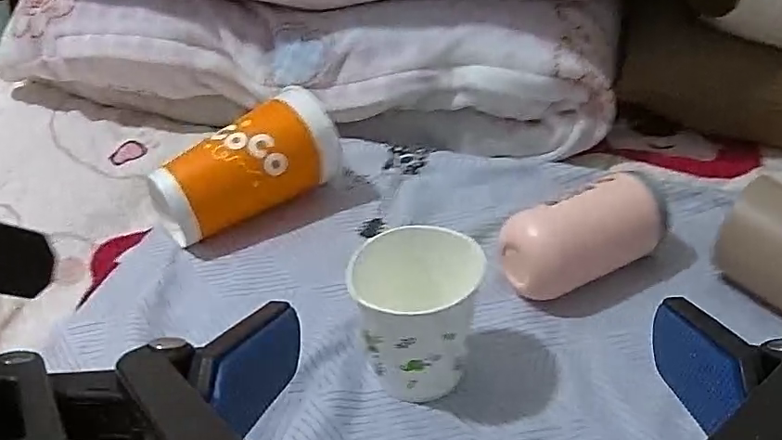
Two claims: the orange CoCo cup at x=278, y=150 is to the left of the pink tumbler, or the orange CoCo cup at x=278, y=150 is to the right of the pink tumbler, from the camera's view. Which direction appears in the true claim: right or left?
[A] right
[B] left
B
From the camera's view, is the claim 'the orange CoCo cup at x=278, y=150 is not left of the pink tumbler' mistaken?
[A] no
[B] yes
B
